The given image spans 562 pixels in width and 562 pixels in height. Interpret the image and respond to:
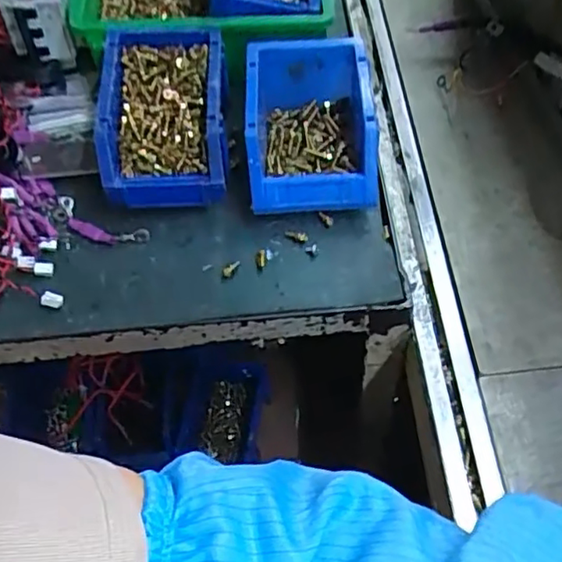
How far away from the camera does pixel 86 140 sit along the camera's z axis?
60.0 cm

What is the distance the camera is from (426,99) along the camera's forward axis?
2.207ft

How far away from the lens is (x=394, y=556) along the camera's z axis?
0.22 m

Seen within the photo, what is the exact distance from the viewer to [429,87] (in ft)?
2.27

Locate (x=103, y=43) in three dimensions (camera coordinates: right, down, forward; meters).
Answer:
(-0.158, -0.212, 0.579)

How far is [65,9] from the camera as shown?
613 millimetres

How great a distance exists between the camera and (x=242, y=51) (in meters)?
0.59

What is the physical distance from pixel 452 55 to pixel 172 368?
0.54 m

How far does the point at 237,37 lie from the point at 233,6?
0.04m

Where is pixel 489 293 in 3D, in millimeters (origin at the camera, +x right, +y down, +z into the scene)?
(180, 11, 513)

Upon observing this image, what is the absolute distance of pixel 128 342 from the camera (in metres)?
0.51

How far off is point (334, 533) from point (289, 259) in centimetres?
31.7

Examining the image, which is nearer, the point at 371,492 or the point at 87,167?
the point at 371,492

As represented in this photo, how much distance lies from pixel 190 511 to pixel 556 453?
0.33 metres

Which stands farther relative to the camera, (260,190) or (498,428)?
(260,190)

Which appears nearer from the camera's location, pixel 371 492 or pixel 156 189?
pixel 371 492

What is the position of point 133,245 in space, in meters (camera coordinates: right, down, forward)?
(-0.126, -0.030, 0.544)

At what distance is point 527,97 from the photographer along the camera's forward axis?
2.216 ft

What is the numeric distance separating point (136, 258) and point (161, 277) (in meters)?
0.03

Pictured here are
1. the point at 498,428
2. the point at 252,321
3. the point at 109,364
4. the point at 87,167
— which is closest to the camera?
the point at 498,428

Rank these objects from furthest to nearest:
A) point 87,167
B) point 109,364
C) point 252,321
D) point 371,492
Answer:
point 109,364
point 87,167
point 252,321
point 371,492

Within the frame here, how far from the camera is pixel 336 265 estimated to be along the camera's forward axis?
0.52 metres

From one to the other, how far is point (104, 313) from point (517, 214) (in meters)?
0.38
